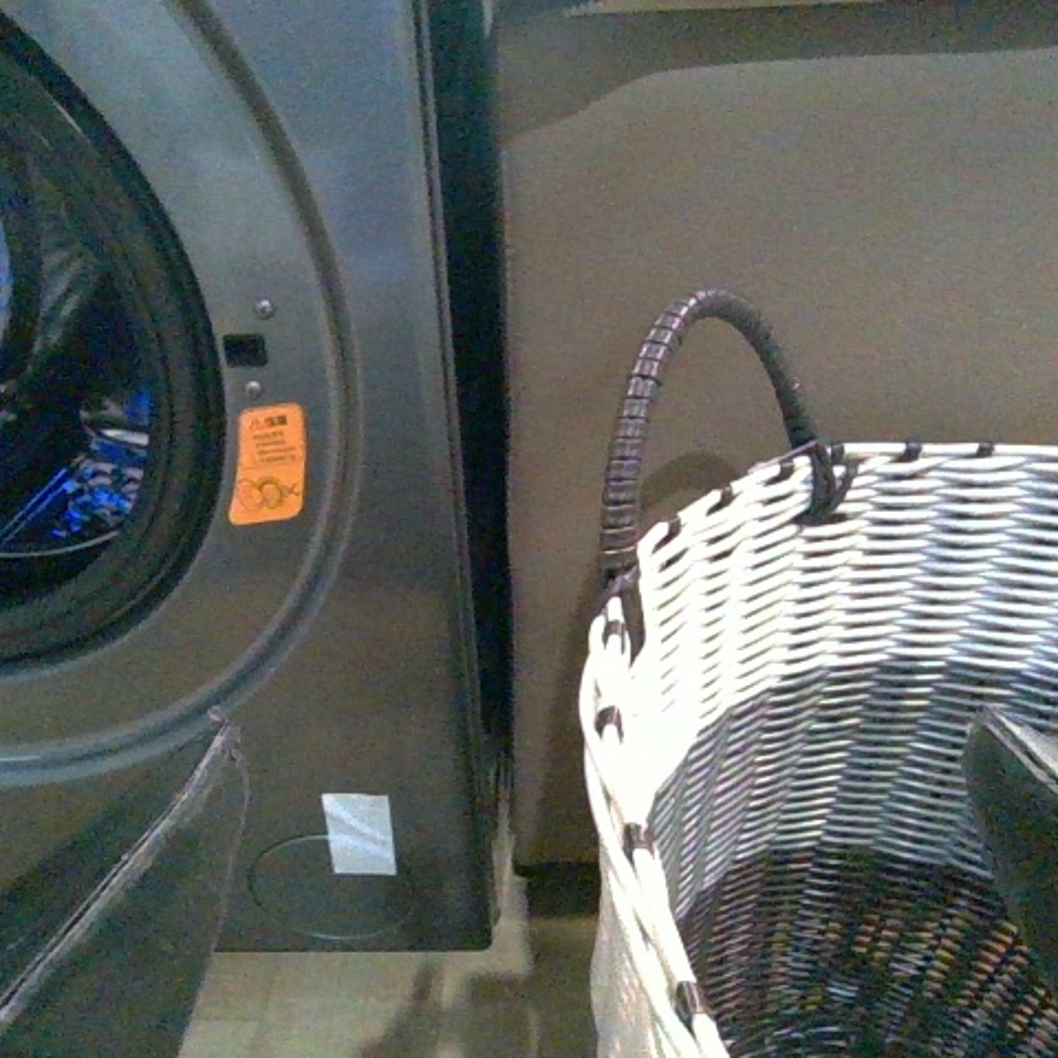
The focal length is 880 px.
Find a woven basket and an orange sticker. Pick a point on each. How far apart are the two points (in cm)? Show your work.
Woven basket: pixel (953, 576), depth ≈ 40.6 cm
Orange sticker: pixel (270, 463), depth ≈ 41.7 cm
Offset in the image plane ≈ 32.4 cm
Depth offset = 41.7 - 40.6 = 1.1 cm
Straight-line distance = sqrt(offset in the image plane^2 + depth offset^2) = sqrt(32.4^2 + 1.1^2) = 32.4 cm
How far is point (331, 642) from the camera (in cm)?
46.5
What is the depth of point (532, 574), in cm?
47.5
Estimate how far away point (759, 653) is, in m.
0.397
